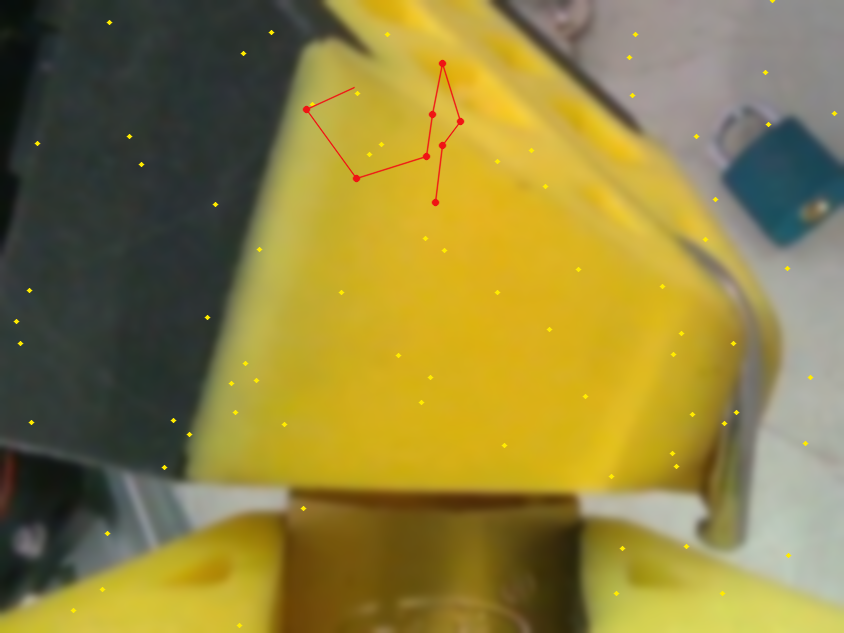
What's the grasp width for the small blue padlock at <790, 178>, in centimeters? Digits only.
2.4
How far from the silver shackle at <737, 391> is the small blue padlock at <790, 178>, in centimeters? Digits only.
18.9
